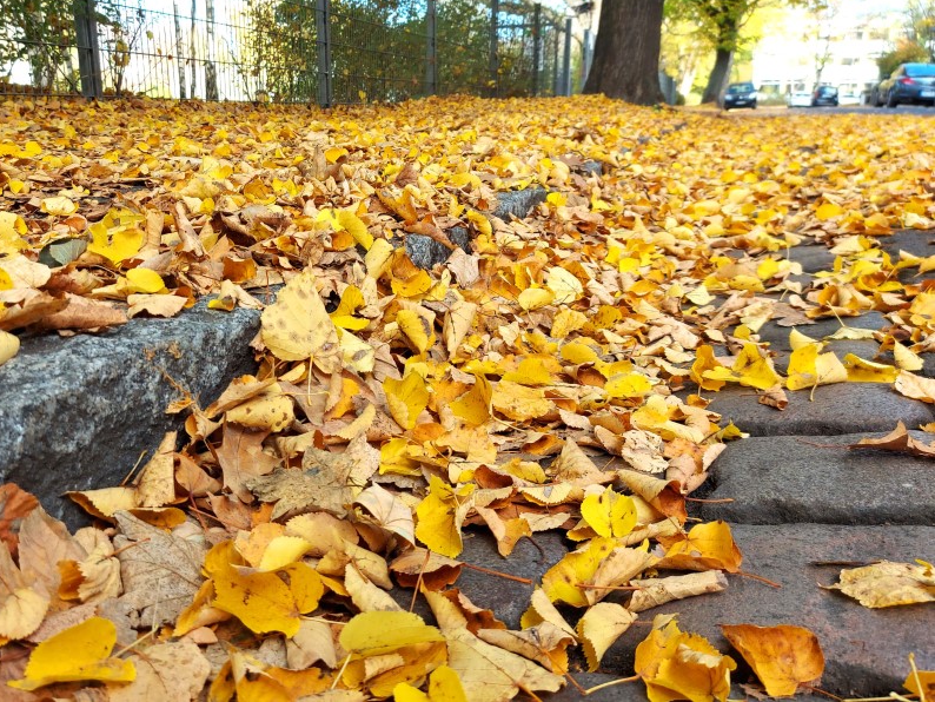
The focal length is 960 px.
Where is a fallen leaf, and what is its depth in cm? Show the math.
Position in the image: (778, 655)
Edges: (720, 627), (821, 675)
Size in the image = sqrt((821 - 720)**2 + (675 - 627)**2) = 112 px
Actual size ~ 5.6 cm
Depth = focal length * actual size / size in the image = 960 * 5.6 / 112 = 48.0 cm
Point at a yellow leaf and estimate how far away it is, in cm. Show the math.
Position in the image: (77, 657)
Edges: (8, 682), (113, 648)
Size in the image = sqrt((113 - 8)**2 + (682 - 648)**2) = 110 px
Actual size ~ 5.1 cm
Depth = focal length * actual size / size in the image = 960 * 5.1 / 110 = 44.5 cm
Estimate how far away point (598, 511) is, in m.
0.59
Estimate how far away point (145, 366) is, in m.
0.61
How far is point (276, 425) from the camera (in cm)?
64.7
